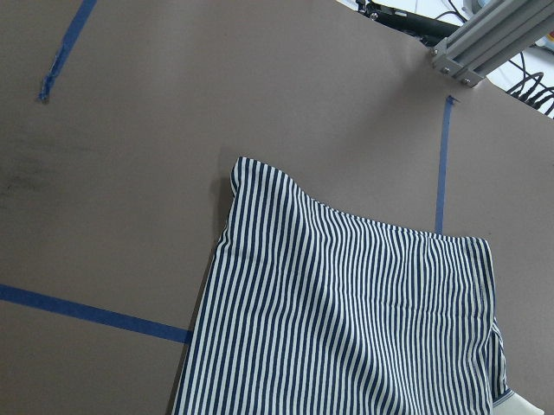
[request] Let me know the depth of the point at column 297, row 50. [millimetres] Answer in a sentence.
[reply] The depth of the point at column 297, row 50 is 433 mm.
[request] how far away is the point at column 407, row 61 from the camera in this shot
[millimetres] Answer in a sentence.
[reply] The distance between the lens and the point at column 407, row 61 is 491 mm.
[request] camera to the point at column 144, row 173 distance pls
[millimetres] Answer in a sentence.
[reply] The camera sees the point at column 144, row 173 at a depth of 335 mm.
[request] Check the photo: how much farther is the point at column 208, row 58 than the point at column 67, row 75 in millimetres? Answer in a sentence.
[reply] Compared with the point at column 67, row 75, the point at column 208, row 58 is farther from the lens by 55 mm.
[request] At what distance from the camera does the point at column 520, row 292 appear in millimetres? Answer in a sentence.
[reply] Measured from the camera, the point at column 520, row 292 is 460 mm away.
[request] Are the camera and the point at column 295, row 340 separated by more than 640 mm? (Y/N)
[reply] N
